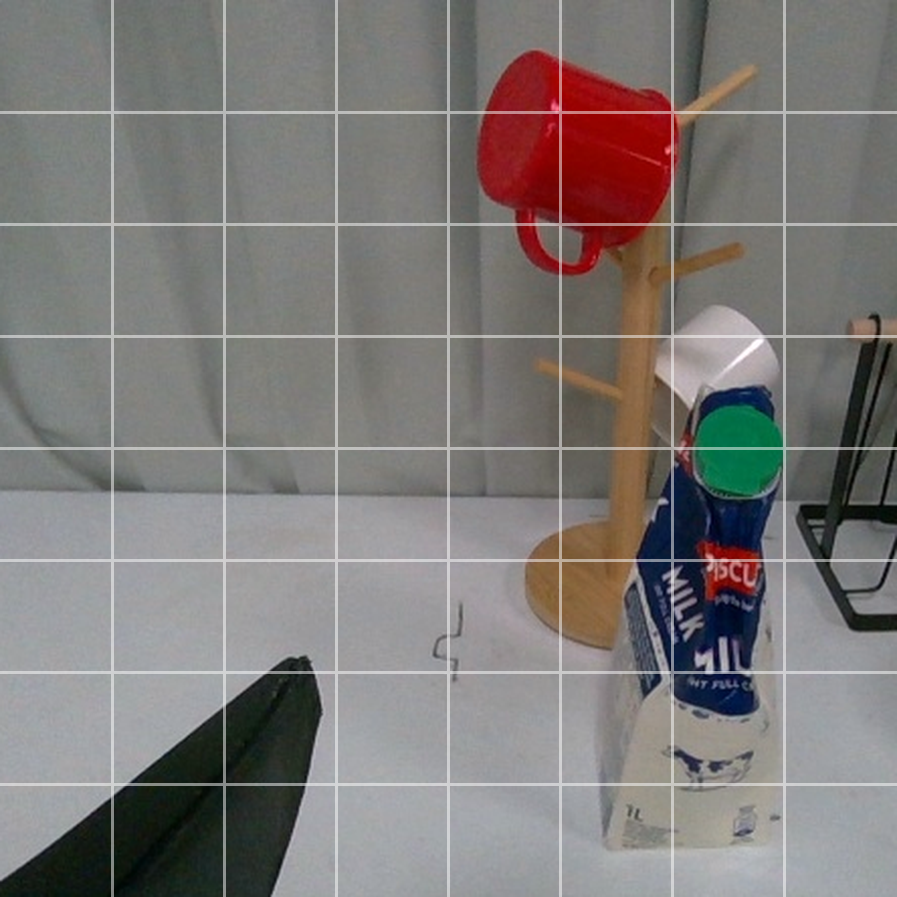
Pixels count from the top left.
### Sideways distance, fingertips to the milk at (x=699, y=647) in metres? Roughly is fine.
0.04 m right

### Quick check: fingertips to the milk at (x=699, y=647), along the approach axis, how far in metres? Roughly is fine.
~0.12 m

